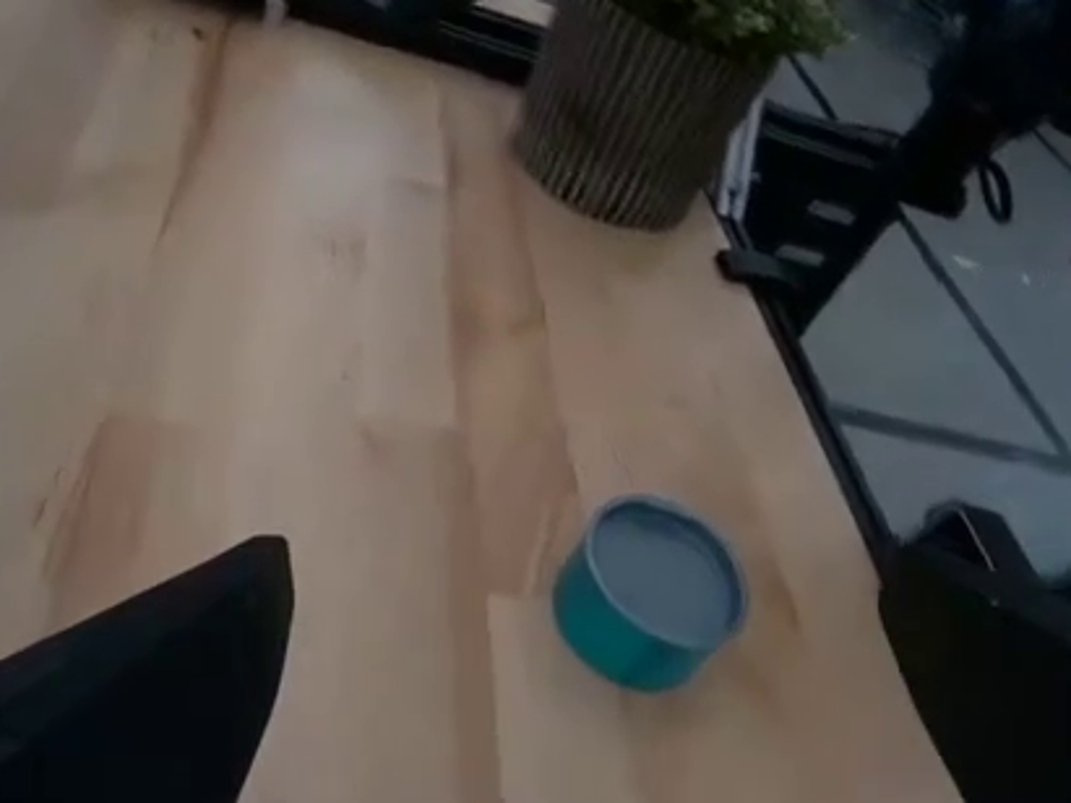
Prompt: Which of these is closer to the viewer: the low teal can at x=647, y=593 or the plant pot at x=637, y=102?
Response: The low teal can

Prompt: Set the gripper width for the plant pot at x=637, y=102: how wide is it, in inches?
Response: 4.7 inches

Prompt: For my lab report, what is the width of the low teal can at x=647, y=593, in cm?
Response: 6.9 centimeters

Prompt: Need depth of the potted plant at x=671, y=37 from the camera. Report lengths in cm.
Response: 43.3 centimeters

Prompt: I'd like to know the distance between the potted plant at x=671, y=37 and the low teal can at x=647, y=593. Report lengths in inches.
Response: 11.7 inches

